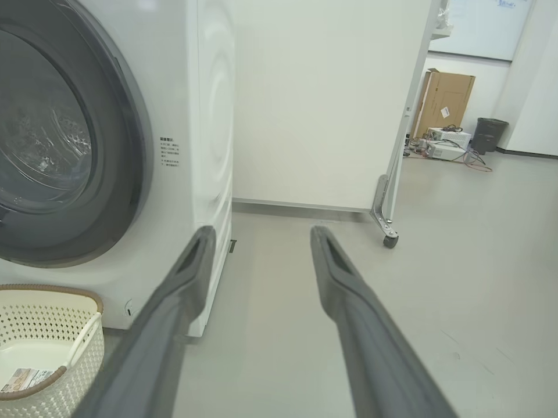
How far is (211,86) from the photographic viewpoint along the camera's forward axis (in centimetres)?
55.3

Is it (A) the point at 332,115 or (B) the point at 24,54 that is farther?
(A) the point at 332,115

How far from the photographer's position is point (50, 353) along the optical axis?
557 mm

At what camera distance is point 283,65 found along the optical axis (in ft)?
3.29

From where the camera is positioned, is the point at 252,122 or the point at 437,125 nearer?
the point at 252,122

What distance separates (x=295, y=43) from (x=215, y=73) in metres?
0.51

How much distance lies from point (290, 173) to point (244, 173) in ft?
0.60

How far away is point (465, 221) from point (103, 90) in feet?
5.22

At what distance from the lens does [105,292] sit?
570 millimetres

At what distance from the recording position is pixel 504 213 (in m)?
1.61

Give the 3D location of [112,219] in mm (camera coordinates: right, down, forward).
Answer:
(-279, 16, 454)

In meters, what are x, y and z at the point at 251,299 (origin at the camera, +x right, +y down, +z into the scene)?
(-0.080, 0.265, 0.819)

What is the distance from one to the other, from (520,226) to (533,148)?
2.41 metres

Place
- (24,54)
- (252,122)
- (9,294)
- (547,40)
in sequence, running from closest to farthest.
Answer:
(24,54)
(9,294)
(252,122)
(547,40)

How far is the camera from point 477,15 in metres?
3.16

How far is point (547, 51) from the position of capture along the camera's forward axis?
9.237 feet

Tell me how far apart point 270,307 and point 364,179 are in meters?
0.68

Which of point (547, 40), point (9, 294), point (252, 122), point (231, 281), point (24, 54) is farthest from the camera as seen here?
point (547, 40)

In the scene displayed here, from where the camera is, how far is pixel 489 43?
3257 mm

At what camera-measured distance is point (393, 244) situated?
1.13 m

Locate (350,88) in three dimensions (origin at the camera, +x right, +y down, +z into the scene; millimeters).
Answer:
(244, -418, 1044)

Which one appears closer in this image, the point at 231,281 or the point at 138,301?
the point at 138,301

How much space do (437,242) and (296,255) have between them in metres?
0.63
